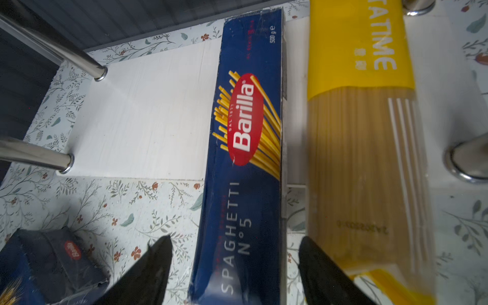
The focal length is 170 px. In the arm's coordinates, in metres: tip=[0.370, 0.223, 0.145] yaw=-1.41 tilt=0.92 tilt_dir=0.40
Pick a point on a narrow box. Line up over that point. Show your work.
Narrow box: pixel (245, 132)
Spot straight below the gripper: (244, 242)
Error right in the image ≈ 0.004 m
Error up in the image ≈ 0.077 m
Image right, in the arm's axes = (cos(yaw), sin(yaw)) = (cos(-1.41), sin(-1.41)) = (0.160, -0.987)
Image up, in the arm's axes = (-sin(yaw), cos(yaw)) = (0.987, 0.160)
Move = error right × image right + error up × image up = 0.004 × (0.160, -0.987) + 0.077 × (0.987, 0.160) = (0.077, 0.008) m
New position = tip + move = (0.370, 0.223) + (0.077, 0.008) = (0.447, 0.231) m
Length of the move = √(0.077² + 0.008²) = 0.077 m
Lined up before moving (within 0.02 m)? 0.077 ≥ 0.02, so no
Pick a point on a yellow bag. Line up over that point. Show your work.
Yellow bag: pixel (361, 158)
Spot straight below the gripper: (244, 242)
Error right in the image ≈ 0.085 m
Error up in the image ≈ 0.050 m
Image right, in the arm's axes = (cos(yaw), sin(yaw)) = (cos(-1.41), sin(-1.41)) = (0.160, -0.987)
Image up, in the arm's axes = (-sin(yaw), cos(yaw)) = (0.987, 0.160)
Move = error right × image right + error up × image up = 0.085 × (0.160, -0.987) + 0.050 × (0.987, 0.160) = (0.063, -0.076) m
New position = tip + move = (0.370, 0.223) + (0.063, -0.076) = (0.433, 0.147) m
Length of the move = √(0.063² + (-0.076)²) = 0.099 m
Lined up before moving (within 0.02 m)? 0.099 ≥ 0.02, so no
